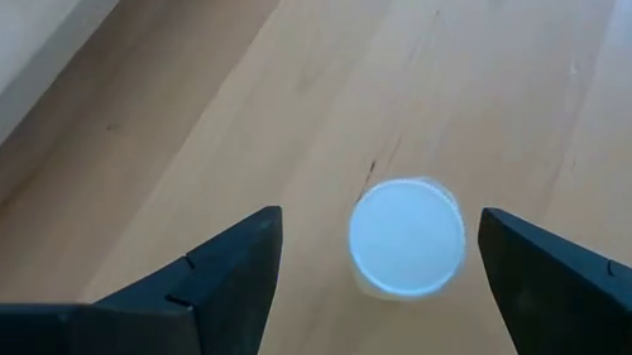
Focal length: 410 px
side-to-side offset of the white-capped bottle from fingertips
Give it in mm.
4 mm right.
